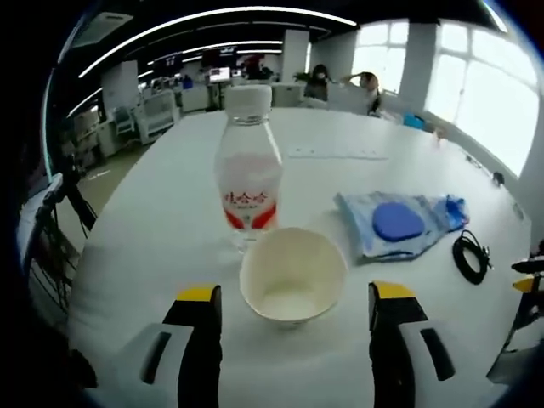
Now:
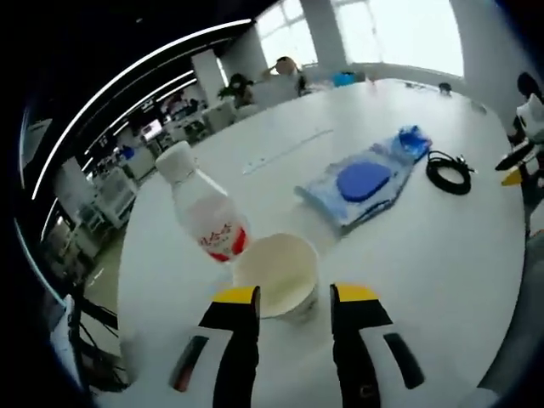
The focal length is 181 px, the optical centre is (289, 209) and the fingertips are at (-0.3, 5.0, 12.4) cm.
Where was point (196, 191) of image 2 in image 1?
[243, 144]
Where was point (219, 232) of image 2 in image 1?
[251, 197]
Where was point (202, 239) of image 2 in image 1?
[230, 194]
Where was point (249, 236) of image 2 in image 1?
[277, 218]
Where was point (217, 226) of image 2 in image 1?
[251, 190]
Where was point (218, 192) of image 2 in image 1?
[274, 155]
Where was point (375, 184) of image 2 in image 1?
[407, 232]
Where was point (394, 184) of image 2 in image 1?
[423, 242]
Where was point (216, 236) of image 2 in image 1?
[245, 199]
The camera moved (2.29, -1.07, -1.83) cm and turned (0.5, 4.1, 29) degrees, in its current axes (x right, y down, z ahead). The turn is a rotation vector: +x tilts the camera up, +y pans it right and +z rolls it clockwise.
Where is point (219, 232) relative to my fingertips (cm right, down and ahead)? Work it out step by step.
In image 1: (251, 197)
Lens distortion: too large to triangulate
Estimated depth ≈ 14.5 cm
Right of the camera ≈ -6.0 cm
Down from the camera ≈ 1.9 cm
Offset = (right, down, depth) − fingertips = (-6.0, 1.9, 14.5) − (-0.3, 5.0, 12.4) = (-5.7, -3.1, 2.1) cm
Between the fingers? no
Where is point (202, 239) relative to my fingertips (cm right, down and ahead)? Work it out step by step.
In image 1: (230, 194)
Lens distortion: too large to triangulate
Estimated depth ≈ 14.2 cm
Right of the camera ≈ -7.6 cm
Down from the camera ≈ 2.6 cm
Offset = (right, down, depth) − fingertips = (-7.6, 2.6, 14.2) − (-0.3, 5.0, 12.4) = (-7.3, -2.4, 1.8) cm
Between the fingers? no
